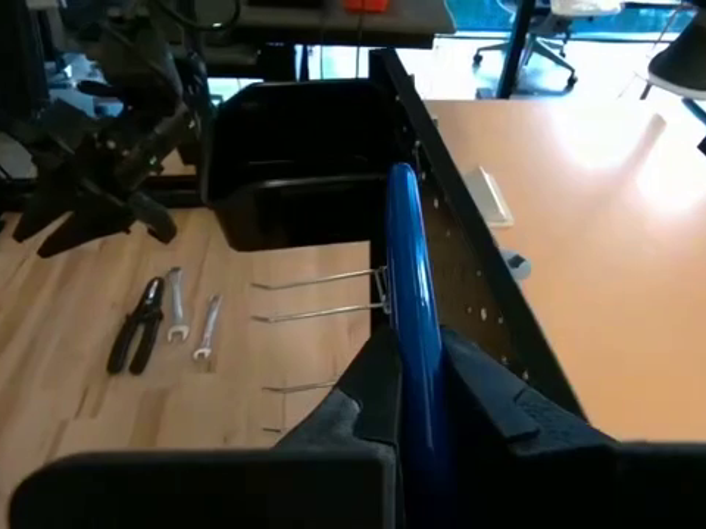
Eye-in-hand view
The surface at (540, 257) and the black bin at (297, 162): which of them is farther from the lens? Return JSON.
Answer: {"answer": "surface at (540, 257)"}
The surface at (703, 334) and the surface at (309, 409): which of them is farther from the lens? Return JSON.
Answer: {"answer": "surface at (703, 334)"}
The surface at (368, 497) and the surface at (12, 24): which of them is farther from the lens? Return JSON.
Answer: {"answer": "surface at (12, 24)"}
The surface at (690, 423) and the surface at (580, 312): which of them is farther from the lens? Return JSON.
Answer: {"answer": "surface at (580, 312)"}
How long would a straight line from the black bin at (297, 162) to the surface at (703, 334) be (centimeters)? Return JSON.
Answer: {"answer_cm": 73.2}
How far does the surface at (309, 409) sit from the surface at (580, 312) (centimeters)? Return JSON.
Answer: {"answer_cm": 45.2}
